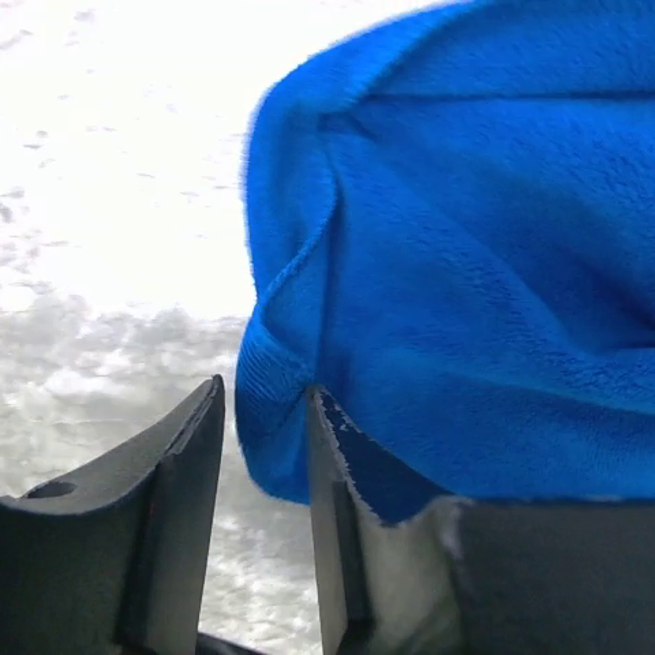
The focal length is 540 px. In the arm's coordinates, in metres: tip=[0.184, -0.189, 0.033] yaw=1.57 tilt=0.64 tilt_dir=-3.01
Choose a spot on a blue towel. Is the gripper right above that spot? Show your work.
Blue towel: at (485, 180)
Where the gripper would land: (266, 387)
Offset right in the image ≈ 0.056 m
Offset up in the image ≈ 0.059 m
Image right, in the arm's axes = (cos(yaw), sin(yaw)) = (cos(1.57), sin(1.57)) = (0.001, 1.000)
Image up, in the arm's axes = (-sin(yaw), cos(yaw)) = (-1.000, 0.001)
Move = offset right × image right + offset up × image up = 0.056 × (0.001, 1.000) + 0.059 × (-1.000, 0.001) = (-0.059, 0.056) m
Target = tip + move = (0.184, -0.189) + (-0.059, 0.056) = (0.125, -0.133) m
Length of the move = √((-0.059)² + 0.056²) = 0.081 m
Lined up (within 0.02 m)? 0.081 ≥ 0.02, so no
